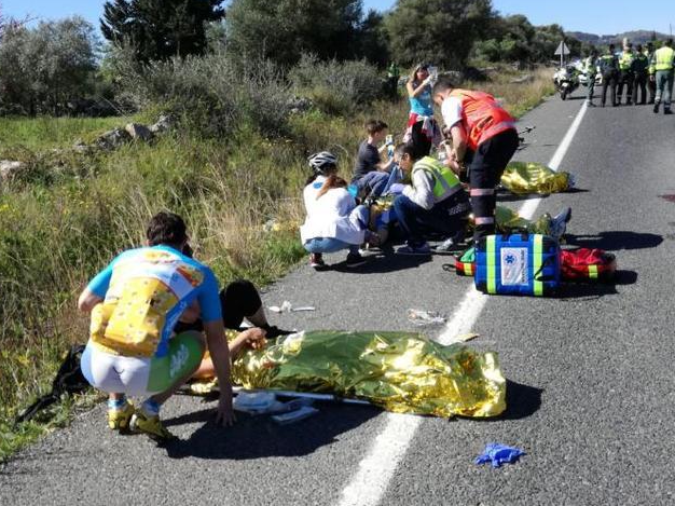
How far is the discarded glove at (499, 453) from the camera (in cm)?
339.5
